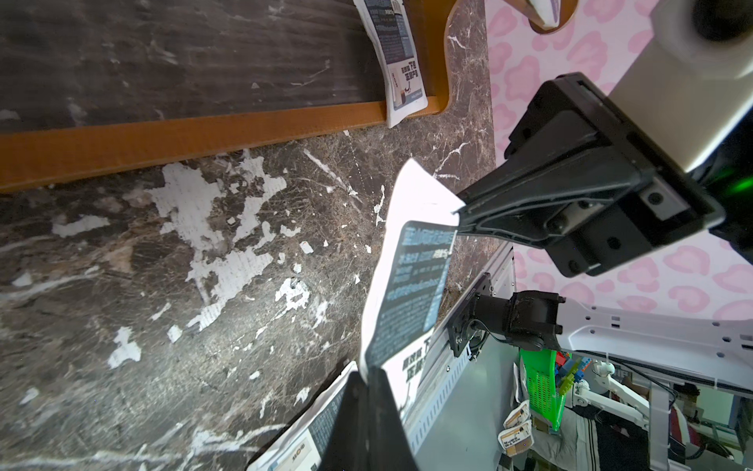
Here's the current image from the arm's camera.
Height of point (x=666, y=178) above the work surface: 22.0 centimetres.
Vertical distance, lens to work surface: 20.2 centimetres.
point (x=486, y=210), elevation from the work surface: 15.8 centimetres.
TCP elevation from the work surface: 13.9 centimetres.
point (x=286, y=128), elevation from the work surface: 2.3 centimetres.
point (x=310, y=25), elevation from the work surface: 0.0 centimetres.
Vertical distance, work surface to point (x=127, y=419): 0.0 centimetres.
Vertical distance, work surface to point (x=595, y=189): 19.6 centimetres.
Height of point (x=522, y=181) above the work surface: 16.9 centimetres.
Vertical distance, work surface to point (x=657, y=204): 21.7 centimetres.
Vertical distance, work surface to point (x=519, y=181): 16.8 centimetres.
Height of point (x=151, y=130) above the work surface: 2.3 centimetres.
